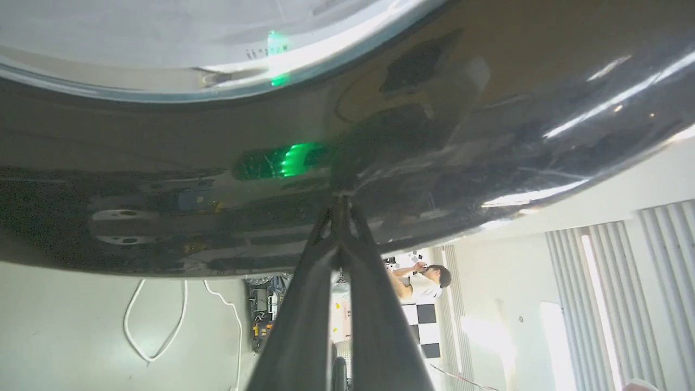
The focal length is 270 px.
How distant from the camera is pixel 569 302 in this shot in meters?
2.378

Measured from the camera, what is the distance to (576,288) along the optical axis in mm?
2337

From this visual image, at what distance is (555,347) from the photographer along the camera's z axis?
2484mm

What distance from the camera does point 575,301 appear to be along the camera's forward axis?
2.345 meters
